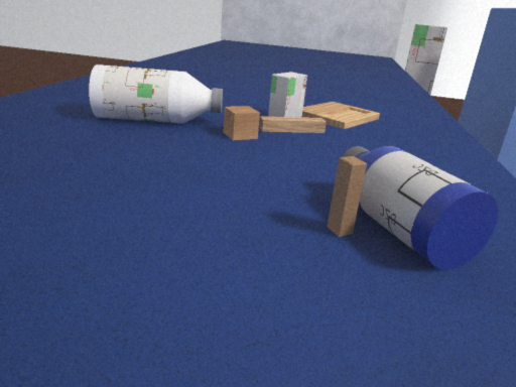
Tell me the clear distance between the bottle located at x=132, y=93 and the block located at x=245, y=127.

approx. 1.6 centimetres

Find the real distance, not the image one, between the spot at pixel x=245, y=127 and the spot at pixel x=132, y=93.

approx. 13.9 centimetres

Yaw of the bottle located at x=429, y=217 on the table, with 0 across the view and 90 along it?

approx. 69°

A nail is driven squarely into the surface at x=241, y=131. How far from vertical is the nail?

approx. 90°

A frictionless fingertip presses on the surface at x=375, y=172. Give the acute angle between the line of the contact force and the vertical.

approx. 57°

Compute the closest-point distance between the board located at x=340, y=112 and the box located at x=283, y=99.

approx. 1.1 centimetres

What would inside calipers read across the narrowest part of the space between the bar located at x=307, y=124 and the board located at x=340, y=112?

approx. 3.0 centimetres

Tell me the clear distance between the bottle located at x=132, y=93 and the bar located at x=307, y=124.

approx. 5.0 centimetres

